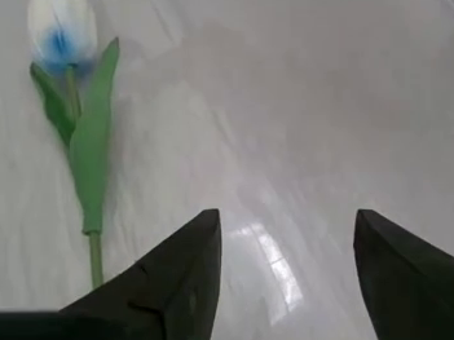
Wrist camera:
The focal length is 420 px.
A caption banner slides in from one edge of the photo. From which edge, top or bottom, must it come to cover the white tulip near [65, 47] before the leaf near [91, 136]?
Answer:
top
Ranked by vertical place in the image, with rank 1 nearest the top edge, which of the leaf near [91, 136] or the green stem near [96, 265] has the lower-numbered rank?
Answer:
the leaf
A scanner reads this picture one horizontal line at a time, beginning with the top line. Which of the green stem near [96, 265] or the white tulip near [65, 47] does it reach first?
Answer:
the white tulip
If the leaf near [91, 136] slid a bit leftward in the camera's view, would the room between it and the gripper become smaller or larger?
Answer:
larger
